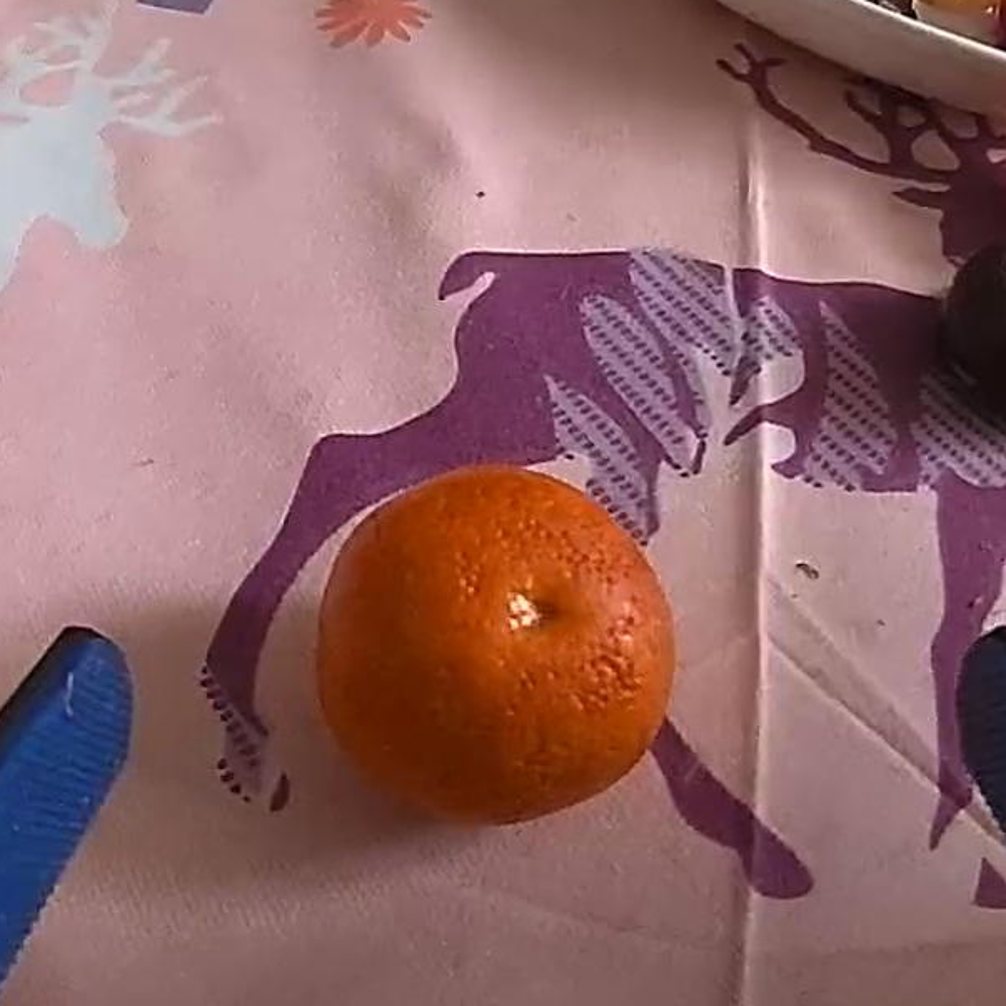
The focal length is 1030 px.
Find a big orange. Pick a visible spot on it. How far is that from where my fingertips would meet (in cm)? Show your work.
Where the fingertips would meet: at (537, 623), depth ≈ 13.1 cm
Big orange: at (492, 661), depth ≈ 11.2 cm
Forward = object depth − fingertip depth = 11.2 − 13.1 = -1.9 cm
Right of the fingertips ≈ -0.5 cm
Down from the fingertips ≈ 0.0 cm
Straight-line distance = √(forward² + right² + down²) = √((-1.9)² + (-0.5)² + 0.0²) = 2.0 cm
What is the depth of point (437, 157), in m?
0.233
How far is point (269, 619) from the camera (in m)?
0.151
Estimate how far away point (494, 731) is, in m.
0.110
